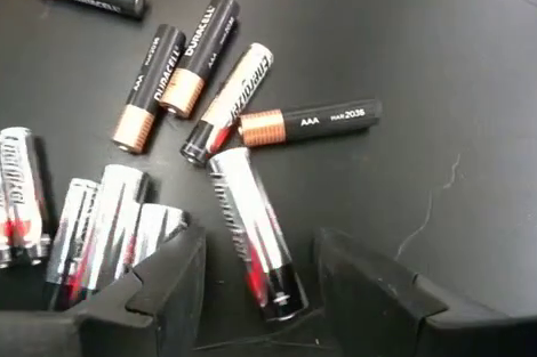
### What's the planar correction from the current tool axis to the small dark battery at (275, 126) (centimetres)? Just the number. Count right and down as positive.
0.5, -3.3

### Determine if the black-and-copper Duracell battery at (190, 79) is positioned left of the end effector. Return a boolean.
True

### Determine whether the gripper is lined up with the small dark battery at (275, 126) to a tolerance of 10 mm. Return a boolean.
False

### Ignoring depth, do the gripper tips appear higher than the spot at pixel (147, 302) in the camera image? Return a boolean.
True

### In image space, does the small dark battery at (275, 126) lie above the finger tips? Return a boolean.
True

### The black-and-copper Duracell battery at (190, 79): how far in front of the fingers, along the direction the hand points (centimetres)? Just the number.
2.5

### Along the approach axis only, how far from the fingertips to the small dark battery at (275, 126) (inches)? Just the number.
0.6

